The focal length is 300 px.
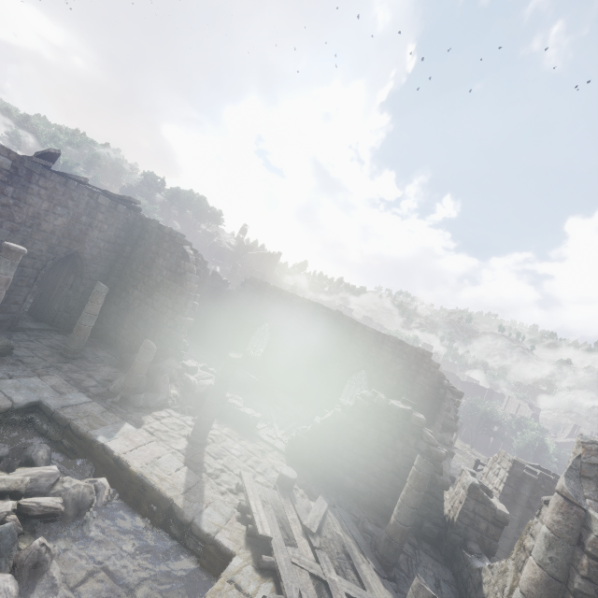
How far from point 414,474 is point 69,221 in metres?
16.6

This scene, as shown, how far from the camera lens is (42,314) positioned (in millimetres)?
14672

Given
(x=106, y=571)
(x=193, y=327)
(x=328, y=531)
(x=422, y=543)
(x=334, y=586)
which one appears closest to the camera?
(x=106, y=571)

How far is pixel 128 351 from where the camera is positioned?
15219 mm

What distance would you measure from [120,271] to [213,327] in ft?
32.5

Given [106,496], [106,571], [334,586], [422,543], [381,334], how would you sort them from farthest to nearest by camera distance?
[381,334]
[422,543]
[106,496]
[334,586]
[106,571]

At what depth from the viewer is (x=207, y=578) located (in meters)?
6.40

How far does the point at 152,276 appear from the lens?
15609mm

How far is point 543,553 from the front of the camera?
18.7ft

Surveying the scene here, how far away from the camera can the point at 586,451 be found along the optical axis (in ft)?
20.2

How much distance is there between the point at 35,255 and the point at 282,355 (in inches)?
616

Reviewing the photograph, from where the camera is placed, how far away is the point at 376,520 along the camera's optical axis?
35.2 feet

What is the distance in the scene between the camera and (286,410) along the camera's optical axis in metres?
17.9

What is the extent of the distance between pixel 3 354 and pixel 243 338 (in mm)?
14829

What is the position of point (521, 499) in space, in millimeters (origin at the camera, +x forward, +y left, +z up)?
(16781, -12507, -11249)

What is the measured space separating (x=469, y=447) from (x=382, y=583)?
55388mm

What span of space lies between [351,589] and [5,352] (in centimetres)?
1312

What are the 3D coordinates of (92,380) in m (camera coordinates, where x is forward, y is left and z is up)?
(11.60, 7.99, -3.17)

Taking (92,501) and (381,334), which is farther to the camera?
(381,334)

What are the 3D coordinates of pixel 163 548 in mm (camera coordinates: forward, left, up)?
(6590, 2996, -5509)

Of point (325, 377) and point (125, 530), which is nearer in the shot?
point (125, 530)

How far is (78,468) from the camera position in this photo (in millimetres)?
7535

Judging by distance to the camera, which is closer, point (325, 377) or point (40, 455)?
point (40, 455)
